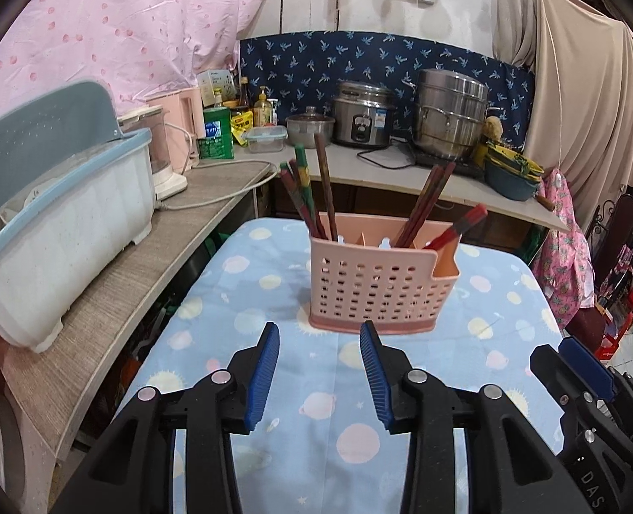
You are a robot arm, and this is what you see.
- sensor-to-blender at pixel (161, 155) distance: 53.6 cm.
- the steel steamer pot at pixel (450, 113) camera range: 67.6 cm.
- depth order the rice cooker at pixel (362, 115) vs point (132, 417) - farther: The rice cooker at pixel (362, 115).
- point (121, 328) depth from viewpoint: 25.2 cm.
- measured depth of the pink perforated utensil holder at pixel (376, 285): 29.0 cm.
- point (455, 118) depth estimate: 68.2 cm.
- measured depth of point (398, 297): 29.9 cm.
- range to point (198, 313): 35.9 cm.
